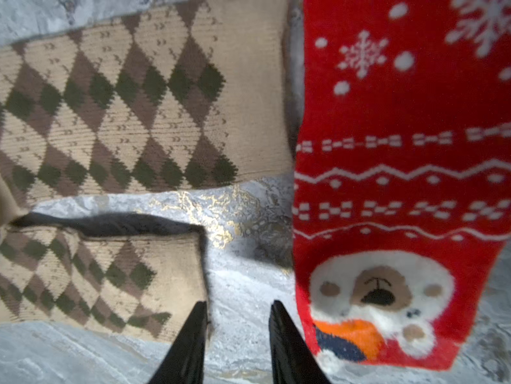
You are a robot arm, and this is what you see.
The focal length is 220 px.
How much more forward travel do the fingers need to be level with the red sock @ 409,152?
Roughly 0.8 in.

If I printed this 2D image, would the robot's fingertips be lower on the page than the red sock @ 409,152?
Yes.

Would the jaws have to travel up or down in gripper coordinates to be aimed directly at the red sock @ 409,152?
Up.

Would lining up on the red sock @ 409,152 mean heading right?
Yes.

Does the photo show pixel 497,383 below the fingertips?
Yes.

